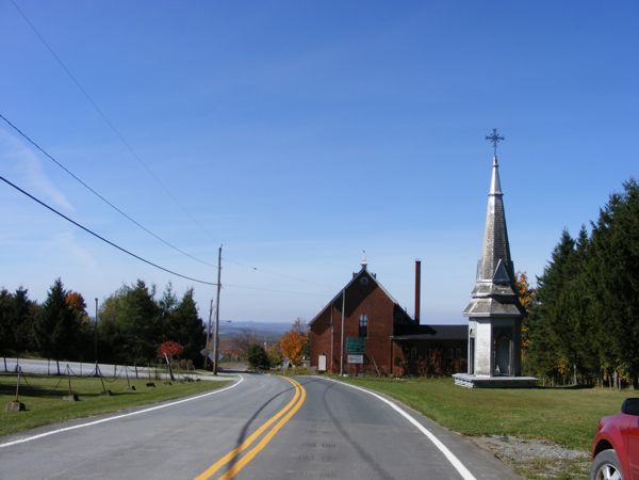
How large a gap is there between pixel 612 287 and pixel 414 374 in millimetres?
34993

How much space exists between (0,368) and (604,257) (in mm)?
43975

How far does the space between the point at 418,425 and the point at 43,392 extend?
61.3 feet

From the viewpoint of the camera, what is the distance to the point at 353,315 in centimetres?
6588

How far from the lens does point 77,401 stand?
20844mm

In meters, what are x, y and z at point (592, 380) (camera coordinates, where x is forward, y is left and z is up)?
(44.88, -18.98, -9.73)

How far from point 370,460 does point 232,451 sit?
6.88 feet

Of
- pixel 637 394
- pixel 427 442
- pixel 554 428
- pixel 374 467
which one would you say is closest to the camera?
pixel 374 467

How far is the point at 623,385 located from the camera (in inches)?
1531

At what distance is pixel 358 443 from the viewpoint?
1141 cm

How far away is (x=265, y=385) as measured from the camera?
32.9 meters

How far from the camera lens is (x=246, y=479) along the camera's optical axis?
7828 mm

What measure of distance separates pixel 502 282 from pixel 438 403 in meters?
16.6

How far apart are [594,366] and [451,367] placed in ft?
86.0

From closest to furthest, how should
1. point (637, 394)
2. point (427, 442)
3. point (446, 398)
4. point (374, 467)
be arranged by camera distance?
point (374, 467) → point (427, 442) → point (446, 398) → point (637, 394)

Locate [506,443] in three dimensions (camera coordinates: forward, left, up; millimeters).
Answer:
(12188, -3527, -3828)

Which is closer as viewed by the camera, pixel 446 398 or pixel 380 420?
pixel 380 420

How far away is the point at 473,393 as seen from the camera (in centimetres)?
2891

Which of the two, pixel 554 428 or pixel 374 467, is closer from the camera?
pixel 374 467

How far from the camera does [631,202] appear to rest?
31953mm

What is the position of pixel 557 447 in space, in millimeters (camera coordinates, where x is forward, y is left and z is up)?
(11656, -4296, -3738)

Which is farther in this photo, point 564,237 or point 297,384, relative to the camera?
point 564,237

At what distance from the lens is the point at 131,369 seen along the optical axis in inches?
2368
